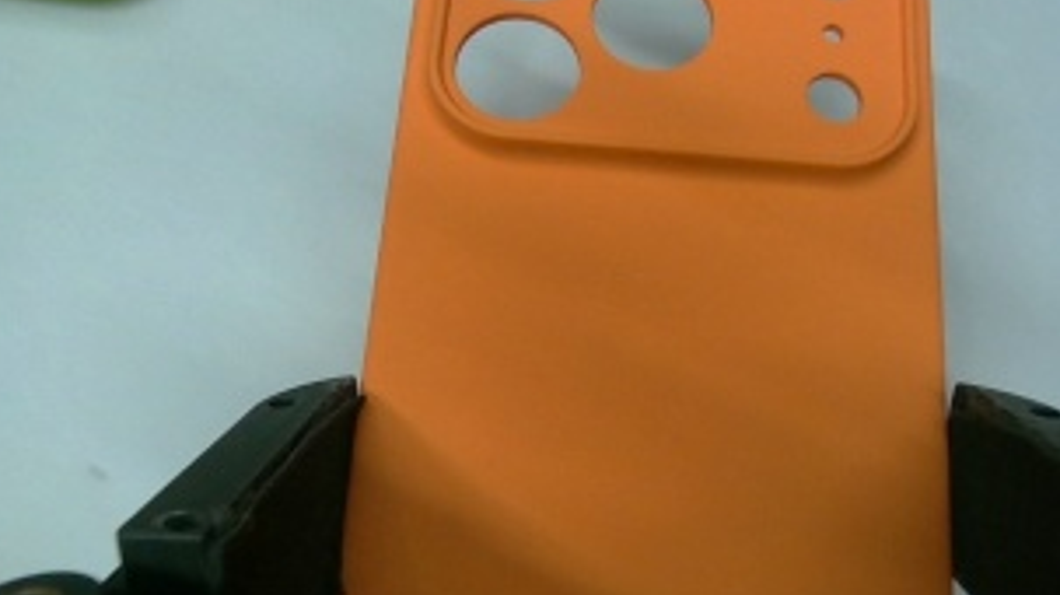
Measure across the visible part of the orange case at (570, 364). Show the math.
Physical size ≈ 6.7 cm
Opposite edges: (369, 364), (939, 364)
Apparent size = 939 - 369 = 570 px
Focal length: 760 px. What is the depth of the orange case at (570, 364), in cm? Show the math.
Distance = focal length × physical size / apparent size = 760 × 6.7 / 570 = 8.9 cm
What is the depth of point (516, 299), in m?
0.089
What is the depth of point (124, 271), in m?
0.144
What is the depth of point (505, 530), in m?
0.085
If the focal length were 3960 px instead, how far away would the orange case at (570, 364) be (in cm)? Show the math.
Distance = focal length × physical size / apparent size = 3960 × 6.7 / 570 = 46.5 cm
